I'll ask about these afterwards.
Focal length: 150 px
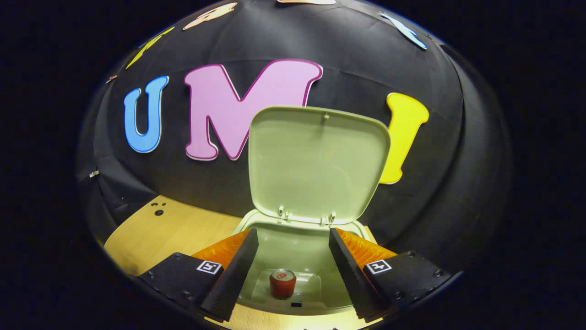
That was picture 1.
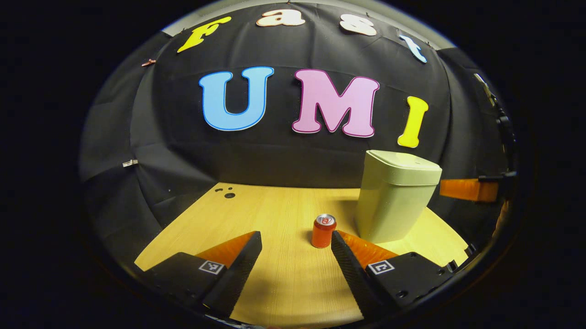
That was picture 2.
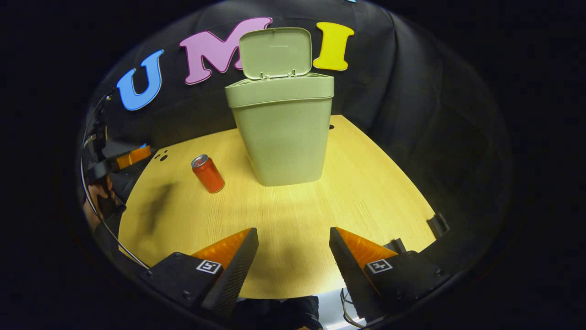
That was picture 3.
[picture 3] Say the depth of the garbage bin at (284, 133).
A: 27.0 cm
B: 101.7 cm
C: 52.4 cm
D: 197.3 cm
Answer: A
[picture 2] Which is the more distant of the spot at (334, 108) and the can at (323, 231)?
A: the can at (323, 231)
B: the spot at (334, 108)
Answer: B
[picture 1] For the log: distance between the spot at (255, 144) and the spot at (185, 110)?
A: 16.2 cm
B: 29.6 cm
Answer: B
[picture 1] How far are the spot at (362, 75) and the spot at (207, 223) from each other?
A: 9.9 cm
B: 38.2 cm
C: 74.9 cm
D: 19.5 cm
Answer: C
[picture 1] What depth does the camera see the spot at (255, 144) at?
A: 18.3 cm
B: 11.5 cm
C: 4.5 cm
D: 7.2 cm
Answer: A
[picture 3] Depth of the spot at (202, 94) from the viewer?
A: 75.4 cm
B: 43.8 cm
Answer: B
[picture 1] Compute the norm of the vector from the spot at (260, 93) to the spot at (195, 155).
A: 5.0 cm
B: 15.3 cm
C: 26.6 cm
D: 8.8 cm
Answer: C
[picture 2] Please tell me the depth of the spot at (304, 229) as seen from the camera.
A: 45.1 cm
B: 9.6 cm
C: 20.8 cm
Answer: A
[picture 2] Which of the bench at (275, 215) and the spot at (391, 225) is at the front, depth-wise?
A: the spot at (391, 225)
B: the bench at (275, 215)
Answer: A
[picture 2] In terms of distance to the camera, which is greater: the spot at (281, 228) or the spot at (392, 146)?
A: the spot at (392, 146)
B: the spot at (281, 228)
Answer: A
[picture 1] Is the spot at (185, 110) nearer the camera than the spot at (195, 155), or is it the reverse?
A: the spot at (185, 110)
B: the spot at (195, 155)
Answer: A
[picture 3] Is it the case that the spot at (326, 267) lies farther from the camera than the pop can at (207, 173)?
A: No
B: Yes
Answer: A
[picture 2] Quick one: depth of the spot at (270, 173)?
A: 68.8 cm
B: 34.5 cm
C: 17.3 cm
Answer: A
